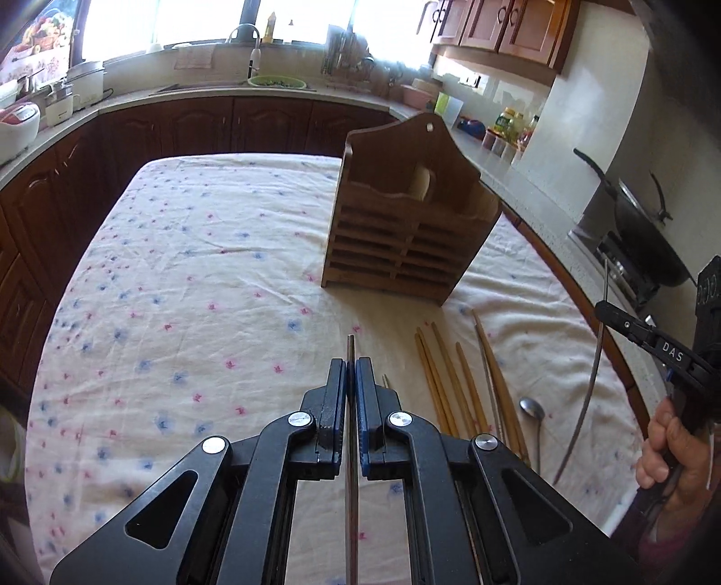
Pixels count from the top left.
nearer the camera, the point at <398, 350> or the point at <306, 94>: the point at <398, 350>
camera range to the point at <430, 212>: 22.1 cm
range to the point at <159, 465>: 13.4 cm
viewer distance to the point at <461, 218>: 22.3 cm
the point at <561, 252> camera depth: 44.1 cm
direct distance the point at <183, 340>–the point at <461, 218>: 26.2 cm
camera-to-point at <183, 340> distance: 20.6 cm
